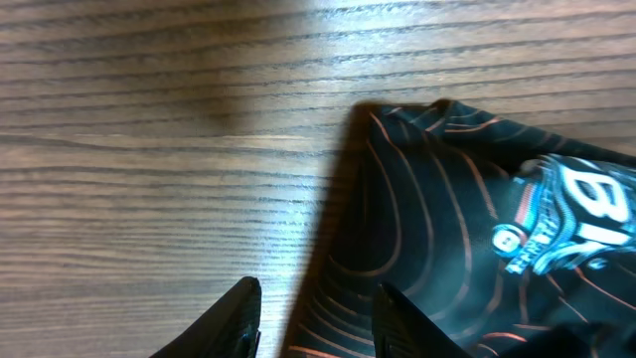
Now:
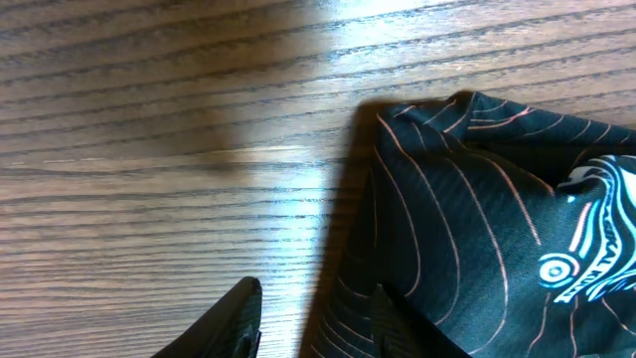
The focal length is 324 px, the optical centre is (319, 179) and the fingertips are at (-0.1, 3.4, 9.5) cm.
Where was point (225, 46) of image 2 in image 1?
[245, 45]
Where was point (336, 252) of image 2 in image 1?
[326, 236]
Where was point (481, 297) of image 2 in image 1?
[447, 264]
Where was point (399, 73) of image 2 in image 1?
[390, 79]
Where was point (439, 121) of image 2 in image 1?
[422, 122]
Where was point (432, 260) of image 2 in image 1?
[410, 231]
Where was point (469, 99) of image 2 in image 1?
[447, 106]
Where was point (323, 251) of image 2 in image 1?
[314, 235]
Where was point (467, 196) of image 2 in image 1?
[441, 181]
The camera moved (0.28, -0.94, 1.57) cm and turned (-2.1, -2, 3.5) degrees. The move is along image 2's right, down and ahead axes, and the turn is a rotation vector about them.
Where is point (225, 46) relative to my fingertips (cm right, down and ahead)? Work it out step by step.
In image 1: (245, 45)
Lens distortion: small
Without the rotation = (245, 45) rotated by (2.1, 2, -3.5) degrees = (247, 36)
Shift in x = 247 − 225 = 22 px
Pixels from centre = 247 − 319 = -72 px
Depth = (focal length × move right − pixels from centre × move ahead) / shift = (324 × 0.28 − (-72) × 1.57) / 22 = (90.72 − (-113.04)) / 22 = 203.76 / 22 = 9.3 cm
Right of the camera = (x − centre x) × depth / focal length = (225 − 319) × 9.3 / 324 = -2.7 cm
Down from the camera = (y − centre y) × depth / focal length = (46 − 179) × 9.3 / 324 = -3.8 cm
From the fingertips = (right, down, depth) − fingertips = (-2.7, -3.8, 9.3) − (-0.1, 3.4, 9.5) = (-2.6, -7.2, -0.2) cm
Between the fingers? no
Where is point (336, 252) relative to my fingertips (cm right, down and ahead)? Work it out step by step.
In image 1: (326, 236)
Lens distortion: small
Without the rotation = (326, 236) rotated by (2.1, 2, -3.5) degrees = (340, 223)
Shift in y = 223 − 252 = -29 px
Pixels from centre = 223 − 179 = 44 px
Depth = (focal length × move down − pixels from centre × move ahead) / shift = (324 × (-0.94) − 44 × 1.57) / (-29) = (-304.56 − 69.08) / (-29) = -373.64 / (-29) = 12.9 cm
Right of the camera = (x − centre x) × depth / focal length = (336 − 319) × 12.9 / 324 = 0.7 cm
Down from the camera = (y − centre y) × depth / focal length = (252 − 179) × 12.9 / 324 = 2.9 cm
From the fingertips = (right, down, depth) − fingertips = (0.7, 2.9, 12.9) − (-0.1, 3.4, 9.5) = (0.8, -0.5, 3.4) cm
Between the fingers? no
